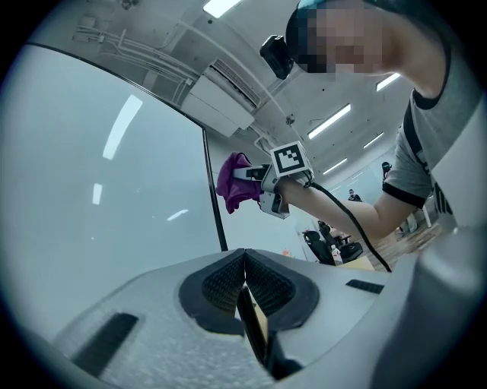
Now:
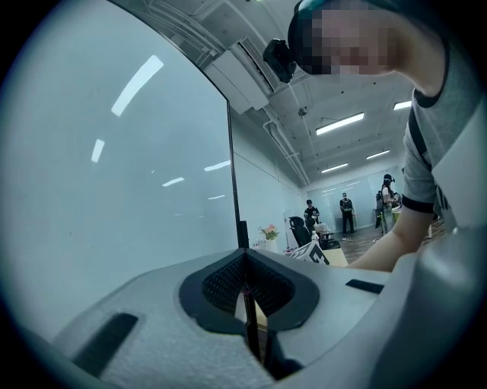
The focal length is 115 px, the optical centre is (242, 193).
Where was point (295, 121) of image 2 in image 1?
[285, 130]
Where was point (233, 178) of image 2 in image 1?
[220, 230]
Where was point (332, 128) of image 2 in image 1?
[323, 127]
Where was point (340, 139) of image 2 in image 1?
[333, 136]
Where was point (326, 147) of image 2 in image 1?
[321, 148]
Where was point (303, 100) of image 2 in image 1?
[288, 108]
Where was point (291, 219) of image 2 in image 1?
[304, 234]
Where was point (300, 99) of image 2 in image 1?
[284, 108]
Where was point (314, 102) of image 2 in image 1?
[299, 108]
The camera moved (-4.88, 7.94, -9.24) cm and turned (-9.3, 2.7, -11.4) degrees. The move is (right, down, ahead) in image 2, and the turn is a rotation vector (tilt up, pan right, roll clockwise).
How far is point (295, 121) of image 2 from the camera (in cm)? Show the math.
Same point in image 1: (285, 130)
Lens distortion: too large to triangulate
Depth ~ 260.9 cm
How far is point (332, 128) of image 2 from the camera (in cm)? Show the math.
Same point in image 1: (323, 127)
Lens distortion: too large to triangulate
Depth ~ 193.7 cm
